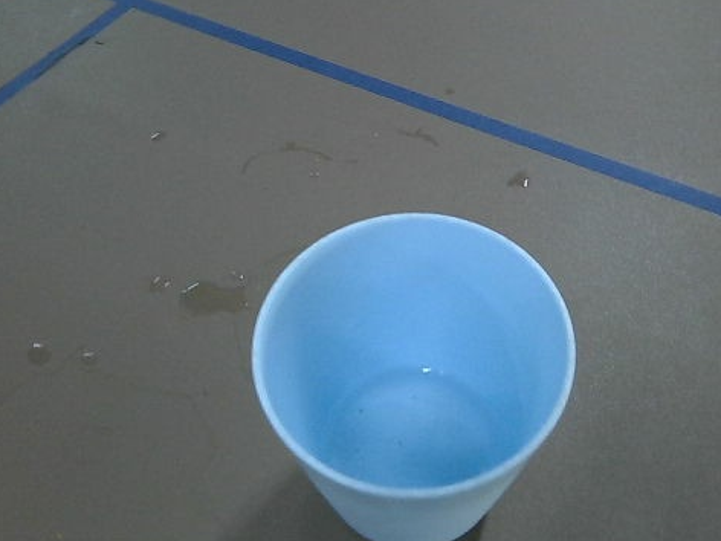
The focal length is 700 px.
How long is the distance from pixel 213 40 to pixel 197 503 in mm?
242

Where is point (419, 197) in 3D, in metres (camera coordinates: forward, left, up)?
(0.303, -0.025, 0.031)

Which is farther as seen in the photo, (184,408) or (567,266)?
(567,266)

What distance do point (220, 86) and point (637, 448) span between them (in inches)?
9.88

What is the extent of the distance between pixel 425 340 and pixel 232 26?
0.233 m

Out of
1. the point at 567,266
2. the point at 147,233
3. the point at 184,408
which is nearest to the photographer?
the point at 184,408

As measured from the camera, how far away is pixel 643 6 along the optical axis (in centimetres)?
37.4

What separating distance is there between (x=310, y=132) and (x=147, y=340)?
12.2 centimetres

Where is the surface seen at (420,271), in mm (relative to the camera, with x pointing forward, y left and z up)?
(205, -18, 0)

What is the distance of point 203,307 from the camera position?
27.7 cm

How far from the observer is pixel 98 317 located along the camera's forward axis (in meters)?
0.277

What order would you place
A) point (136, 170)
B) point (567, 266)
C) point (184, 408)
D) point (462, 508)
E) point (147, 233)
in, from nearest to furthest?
point (462, 508), point (184, 408), point (567, 266), point (147, 233), point (136, 170)

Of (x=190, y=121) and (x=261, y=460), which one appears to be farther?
(x=190, y=121)

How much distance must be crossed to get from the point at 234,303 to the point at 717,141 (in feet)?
0.747

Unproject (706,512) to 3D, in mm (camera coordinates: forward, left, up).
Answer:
(221, -111, -78)

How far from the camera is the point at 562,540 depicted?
220mm

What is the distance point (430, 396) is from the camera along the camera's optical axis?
0.783ft

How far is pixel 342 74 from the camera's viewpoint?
1.158 feet

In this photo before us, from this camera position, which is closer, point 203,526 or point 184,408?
point 203,526

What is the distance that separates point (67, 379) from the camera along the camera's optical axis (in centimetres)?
26.2

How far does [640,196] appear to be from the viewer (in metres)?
0.298

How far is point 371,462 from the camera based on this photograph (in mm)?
231

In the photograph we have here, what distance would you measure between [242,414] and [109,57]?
218 millimetres
